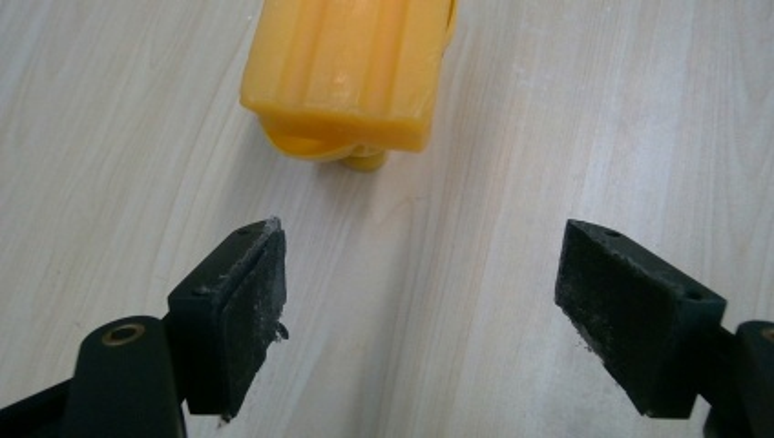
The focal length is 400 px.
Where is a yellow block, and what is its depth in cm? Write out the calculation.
Location: (351, 68)
Edge pixels: (248, 54), (437, 91)
Size in pixels = √((437 - 248)² + (91 - 54)²) = 193 px
Actual size ≈ 7.0 cm
Distance = focal length · actual size / size in pixels = 400 · 7.0 / 193 = 14.5 cm
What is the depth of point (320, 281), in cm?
21.2
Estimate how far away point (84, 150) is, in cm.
24.5
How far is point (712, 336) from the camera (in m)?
0.07
